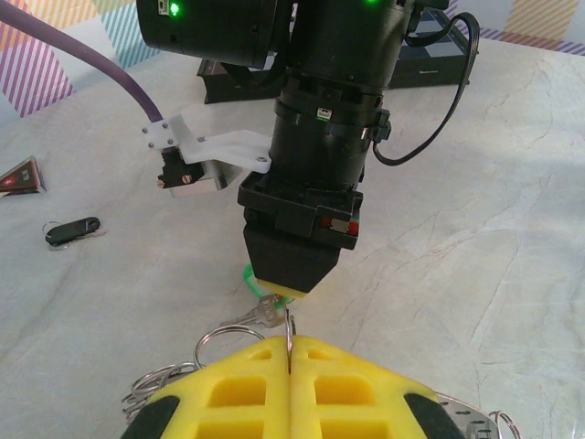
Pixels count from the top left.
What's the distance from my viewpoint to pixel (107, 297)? 29.0 cm
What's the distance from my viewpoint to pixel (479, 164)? 36.5 cm
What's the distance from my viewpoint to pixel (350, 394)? 7.3 cm
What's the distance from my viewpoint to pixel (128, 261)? 31.5 cm
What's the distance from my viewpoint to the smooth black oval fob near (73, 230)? 33.9 cm
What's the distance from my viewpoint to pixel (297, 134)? 18.8 cm
